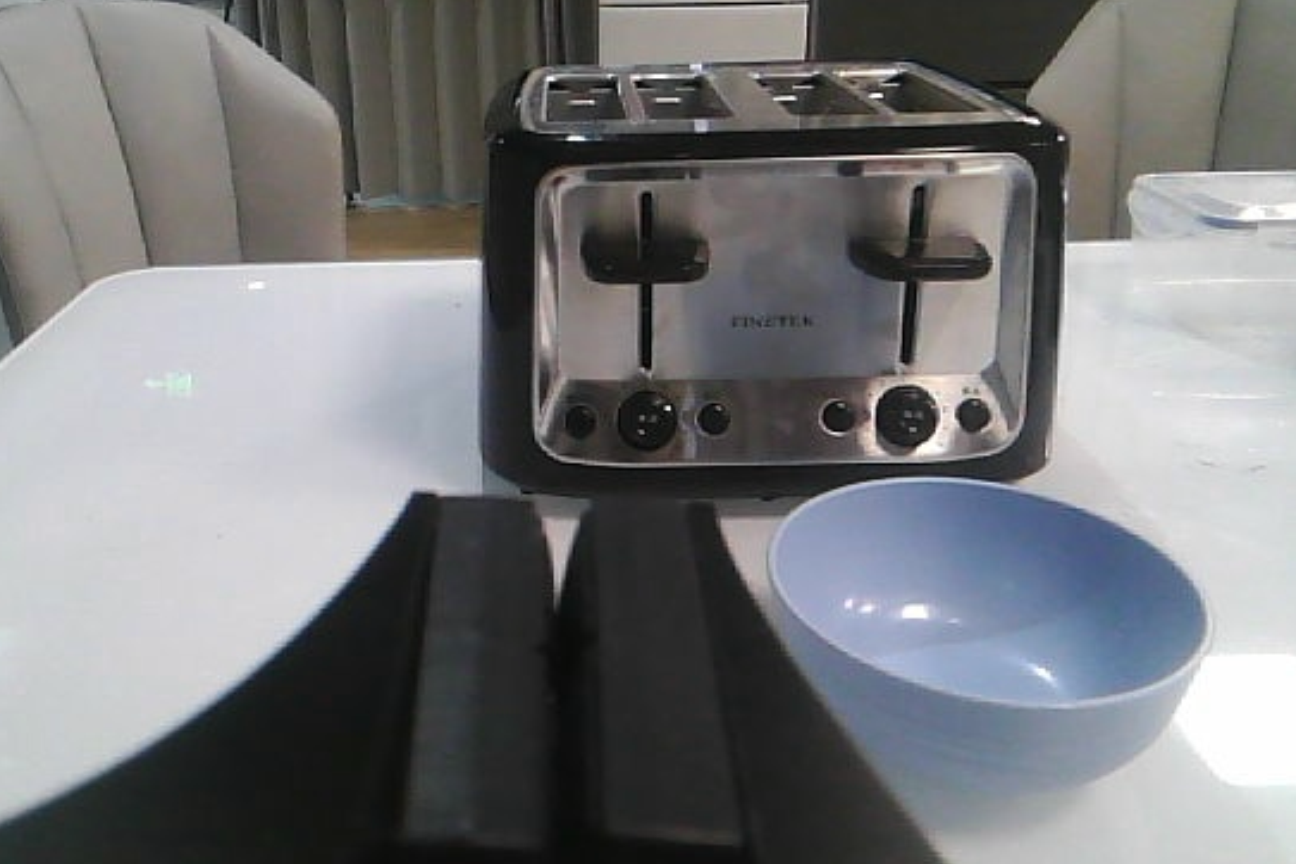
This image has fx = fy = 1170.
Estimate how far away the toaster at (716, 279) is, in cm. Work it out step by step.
Actual size ≈ 24.8 cm
Edges: (485, 279), (1060, 279)
Size in the image = 1060 - 485 = 575 px
Distance from the camera = focal length × actual size / size in the image = 1170 × 24.8 / 575 = 50.5 cm
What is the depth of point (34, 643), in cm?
45.2
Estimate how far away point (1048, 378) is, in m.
0.52
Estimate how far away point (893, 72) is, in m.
0.64
